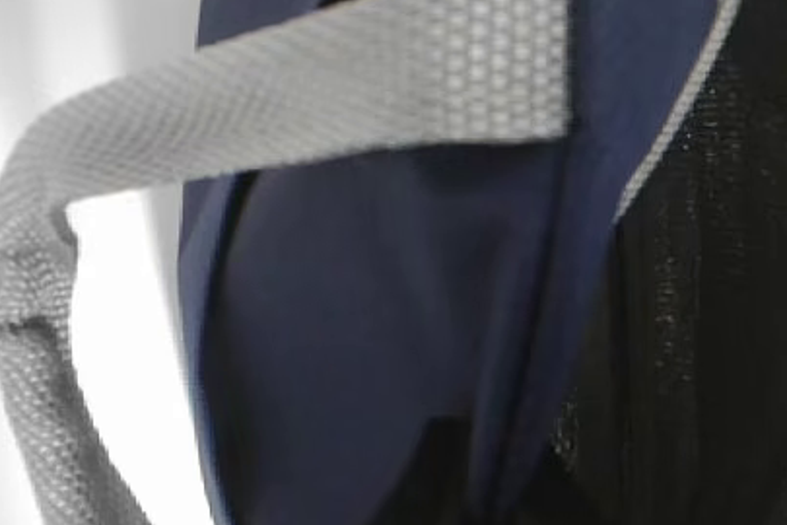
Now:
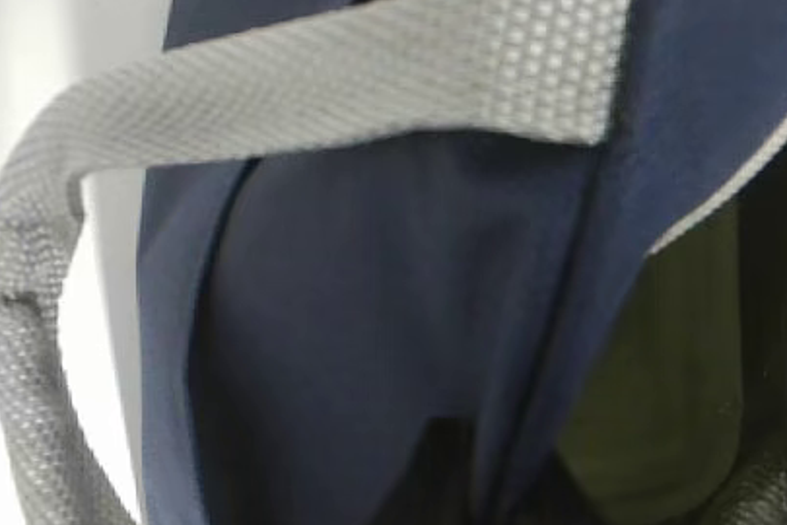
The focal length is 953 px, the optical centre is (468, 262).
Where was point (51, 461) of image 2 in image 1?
[72, 483]
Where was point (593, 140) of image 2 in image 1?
[553, 137]
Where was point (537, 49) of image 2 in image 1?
[479, 53]
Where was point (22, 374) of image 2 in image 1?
[36, 399]
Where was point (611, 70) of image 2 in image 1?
[558, 61]
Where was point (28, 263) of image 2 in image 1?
[29, 290]
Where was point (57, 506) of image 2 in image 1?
out of view
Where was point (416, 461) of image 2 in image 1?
on the gripper
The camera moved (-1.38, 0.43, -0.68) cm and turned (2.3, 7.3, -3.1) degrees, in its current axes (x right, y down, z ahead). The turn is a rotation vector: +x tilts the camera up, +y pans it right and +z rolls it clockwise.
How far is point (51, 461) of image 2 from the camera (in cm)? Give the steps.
Match in image 1: (72, 483)
Lens distortion: small
Without the rotation = (72, 483) rotated by (-2.3, -7.3, 3.1) degrees = (-98, 513)
Shift in x = -98 - 51 = -149 px
Pixels from centre = -98 - 468 = -566 px
Depth = (focal length * move right - pixels from centre * move ahead) / shift = (953 * (-1.38) - (-566) * (-0.68)) / (-149) = (-1315.14 - 384.88) / (-149) = -1700.02 / (-149) = 11.4 cm
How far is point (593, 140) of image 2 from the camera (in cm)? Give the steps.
Match in image 1: (553, 137)
Lens distortion: small
Without the rotation = (553, 137) rotated by (-2.3, -7.3, 3.1) degrees = (437, 178)
Shift in x = 437 - 593 = -156 px
Pixels from centre = 437 - 468 = -31 px
Depth = (focal length * move right - pixels from centre * move ahead) / shift = (953 * (-1.38) - (-31) * (-0.68)) / (-156) = (-1315.14 - 21.08) / (-156) = -1336.22 / (-156) = 8.6 cm
